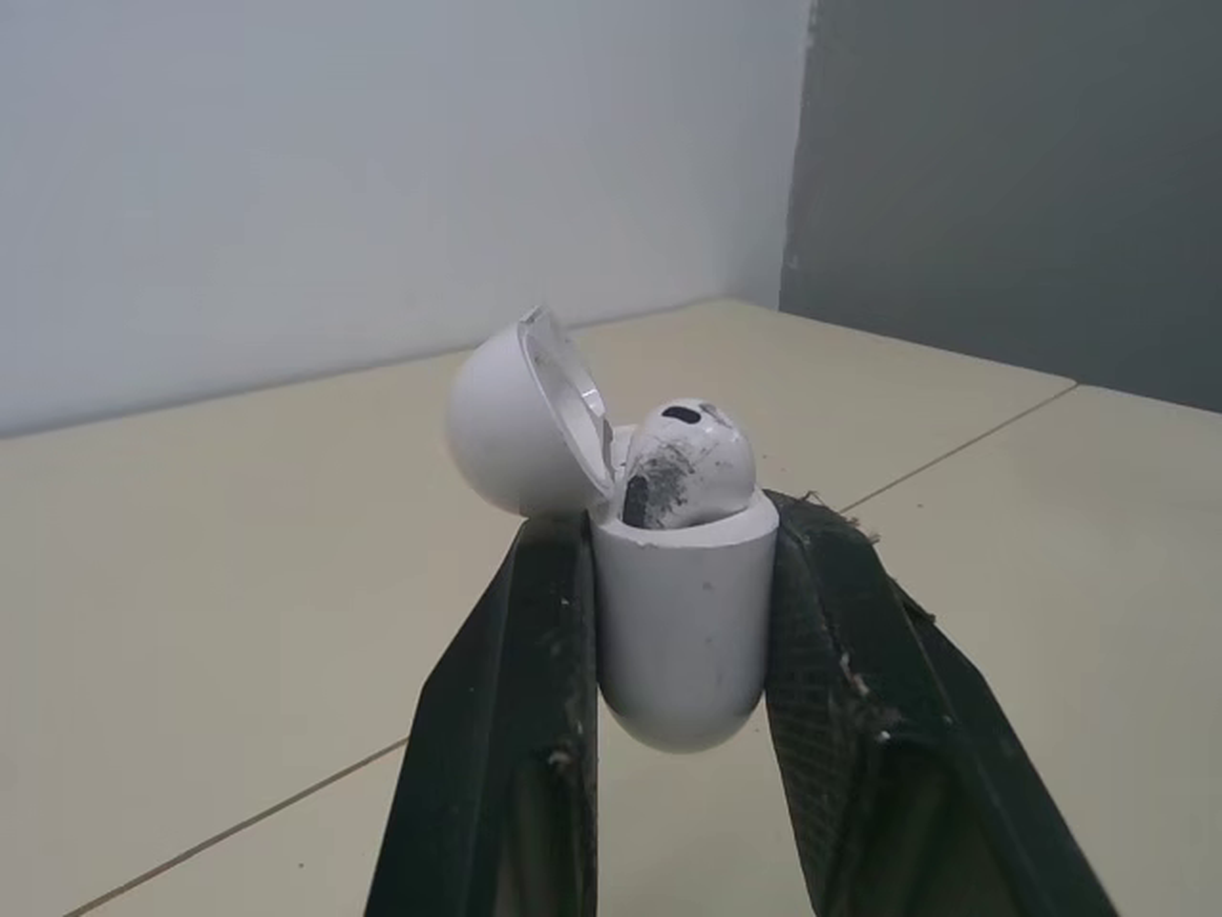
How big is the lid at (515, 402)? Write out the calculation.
Actual span ~ 2.0 cm
Opposite edges: (485, 343), (569, 510)
Span in the image = sqrt((569 - 485)**2 + (510 - 343)**2) = 187 px
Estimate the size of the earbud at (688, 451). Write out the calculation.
Actual span ~ 1.4 cm
Opposite edges: (688, 400), (688, 526)
Span in the image = 526 - 400 = 126 px
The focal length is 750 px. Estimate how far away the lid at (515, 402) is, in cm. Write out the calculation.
Depth = focal length * actual span / span in the image = 750 * 2.0 / 187 = 8.0 cm
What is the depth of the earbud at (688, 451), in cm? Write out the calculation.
Depth = focal length * actual span / span in the image = 750 * 1.4 / 126 = 8.3 cm
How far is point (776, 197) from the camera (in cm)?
89.1
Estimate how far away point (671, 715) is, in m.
0.080
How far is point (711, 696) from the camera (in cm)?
7.9
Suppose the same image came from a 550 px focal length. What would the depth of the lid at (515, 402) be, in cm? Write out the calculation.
Depth = focal length * actual span / span in the image = 550 * 2.0 / 187 = 5.9 cm
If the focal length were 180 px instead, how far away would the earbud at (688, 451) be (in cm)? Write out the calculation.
Depth = focal length * actual span / span in the image = 180 * 1.4 / 126 = 2.0 cm
